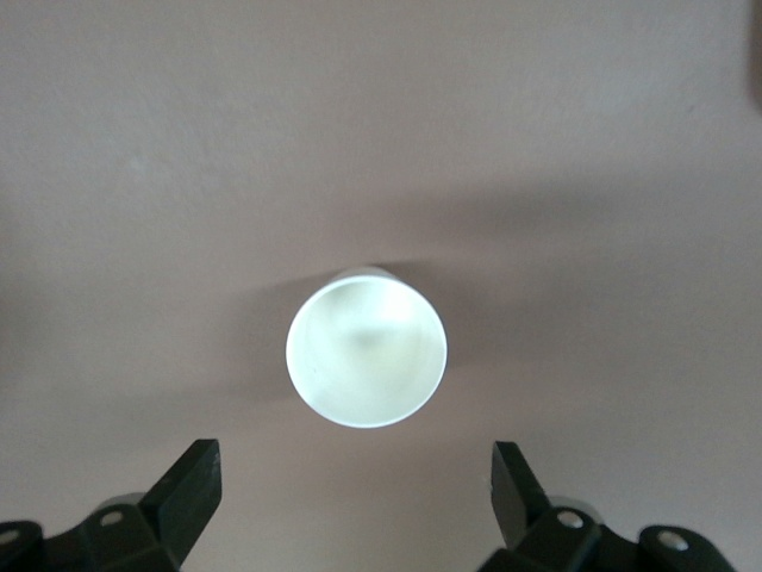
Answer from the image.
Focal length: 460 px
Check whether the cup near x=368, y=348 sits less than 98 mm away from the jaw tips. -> No.
